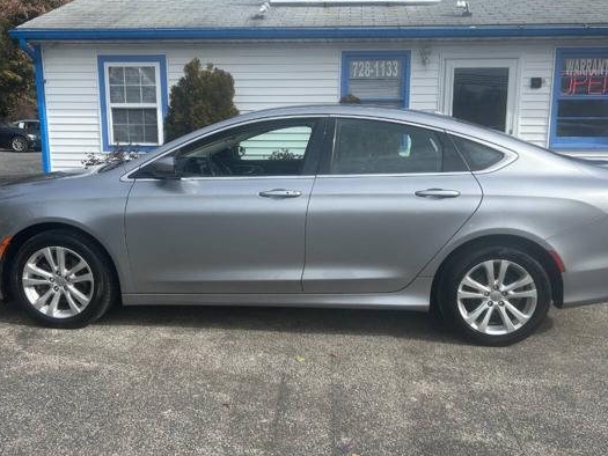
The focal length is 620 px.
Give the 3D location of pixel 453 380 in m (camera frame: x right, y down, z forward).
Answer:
(0.91, 0.93, 3.78)

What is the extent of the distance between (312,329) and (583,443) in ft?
6.72

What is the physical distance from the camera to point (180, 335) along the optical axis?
14.6 feet

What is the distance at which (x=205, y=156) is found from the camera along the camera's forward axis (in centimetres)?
448

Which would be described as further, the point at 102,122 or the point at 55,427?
the point at 102,122

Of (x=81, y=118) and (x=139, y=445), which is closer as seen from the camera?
(x=139, y=445)

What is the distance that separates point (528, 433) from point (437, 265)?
1.32 metres

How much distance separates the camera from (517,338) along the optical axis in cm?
423

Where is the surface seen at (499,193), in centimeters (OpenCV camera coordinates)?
(131, -23, 412)

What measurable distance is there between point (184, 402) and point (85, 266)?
145 centimetres

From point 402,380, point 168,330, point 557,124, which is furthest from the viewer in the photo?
point 557,124

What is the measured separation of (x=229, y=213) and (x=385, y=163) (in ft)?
3.71

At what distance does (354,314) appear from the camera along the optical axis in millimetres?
4955

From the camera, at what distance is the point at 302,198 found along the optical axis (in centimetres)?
420

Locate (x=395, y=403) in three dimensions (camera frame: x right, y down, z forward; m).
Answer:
(0.51, 0.98, 3.48)

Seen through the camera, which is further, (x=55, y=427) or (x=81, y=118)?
(x=81, y=118)

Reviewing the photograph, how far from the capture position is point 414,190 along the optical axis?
13.7 ft

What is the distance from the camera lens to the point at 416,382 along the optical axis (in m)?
3.74

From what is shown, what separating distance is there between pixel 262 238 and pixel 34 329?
6.02 ft

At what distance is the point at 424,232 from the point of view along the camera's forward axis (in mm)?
4149

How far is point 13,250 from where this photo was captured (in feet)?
14.7

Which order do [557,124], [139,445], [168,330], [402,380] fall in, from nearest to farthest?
1. [139,445]
2. [402,380]
3. [168,330]
4. [557,124]

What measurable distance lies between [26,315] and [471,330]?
3.34 m
